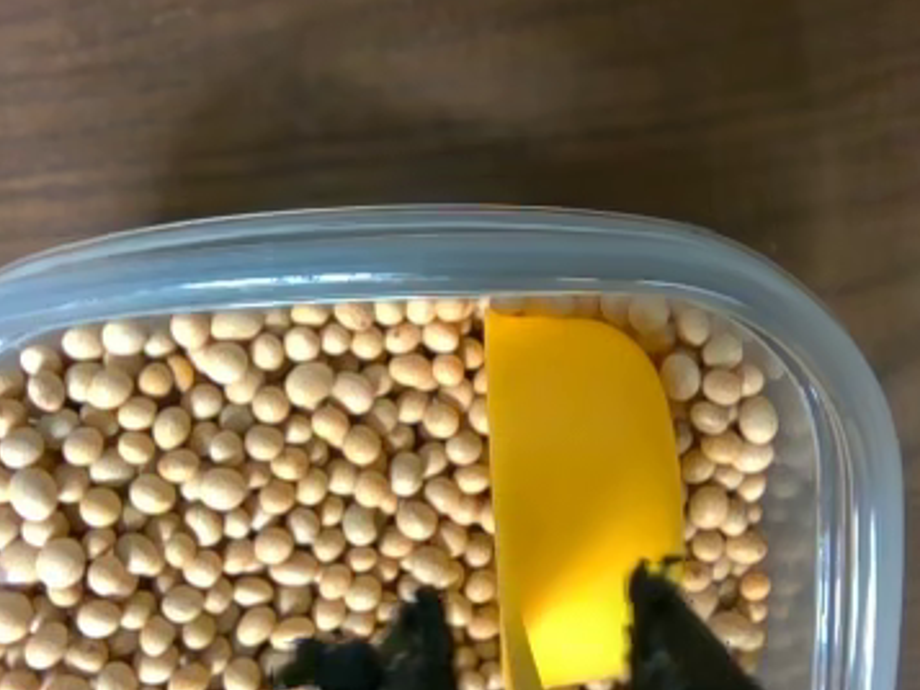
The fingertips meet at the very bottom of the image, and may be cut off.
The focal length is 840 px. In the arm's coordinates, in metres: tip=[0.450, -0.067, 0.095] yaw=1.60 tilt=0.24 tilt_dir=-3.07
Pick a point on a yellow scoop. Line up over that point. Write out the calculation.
Yellow scoop: at (586, 469)
Where the gripper would land: (515, 542)
Error right in the picture ~ 0.010 m
Error up in the picture ~ 0.011 m
Picture right, in the arm's axes = (cos(yaw), sin(yaw)) = (cos(1.60), sin(1.60)) = (-0.029, 1.000)
Picture up, in the arm's axes = (-sin(yaw), cos(yaw)) = (-1.000, -0.029)
Move = error right * picture right + error up * picture up = 0.010 * (-0.029, 1.000) + 0.011 * (-1.000, -0.029) = (-0.011, 0.010) m
New position = tip + move = (0.450, -0.067) + (-0.011, 0.010) = (0.439, -0.057) m
Length of the move = sqrt((-0.011)**2 + 0.010**2) = 0.015 m
Lined up to begin with (within 0.02 m)? 0.015 < 0.02, so yes
